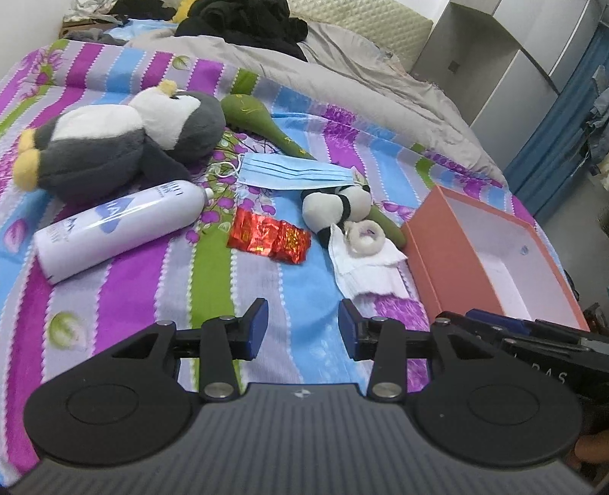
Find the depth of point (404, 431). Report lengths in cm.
4.4 cm
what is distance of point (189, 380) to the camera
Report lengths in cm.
22.3 cm
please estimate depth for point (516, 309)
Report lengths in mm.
472 mm
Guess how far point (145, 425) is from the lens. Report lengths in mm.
42 mm
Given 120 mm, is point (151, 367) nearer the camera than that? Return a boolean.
True
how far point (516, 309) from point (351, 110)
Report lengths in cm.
59.7 cm
